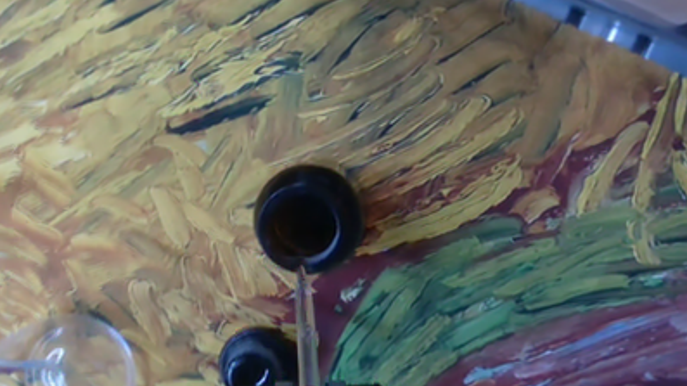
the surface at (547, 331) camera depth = 45.3 cm.
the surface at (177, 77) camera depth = 44.9 cm.
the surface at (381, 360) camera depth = 45.9 cm.
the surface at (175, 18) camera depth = 44.6 cm.
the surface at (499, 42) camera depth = 44.1 cm.
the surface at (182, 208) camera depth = 45.5 cm.
